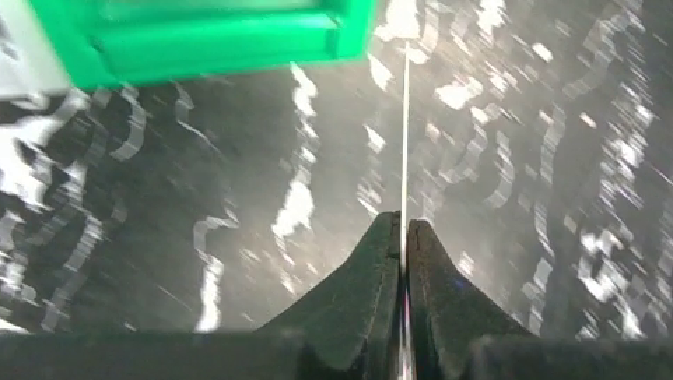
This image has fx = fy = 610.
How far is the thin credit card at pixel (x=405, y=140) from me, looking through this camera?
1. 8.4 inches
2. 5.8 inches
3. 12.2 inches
3
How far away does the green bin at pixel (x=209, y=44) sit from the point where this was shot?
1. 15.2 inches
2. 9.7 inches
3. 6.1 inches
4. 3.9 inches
2
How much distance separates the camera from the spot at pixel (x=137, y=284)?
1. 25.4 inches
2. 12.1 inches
2
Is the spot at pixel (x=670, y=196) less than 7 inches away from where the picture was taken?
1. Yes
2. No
2
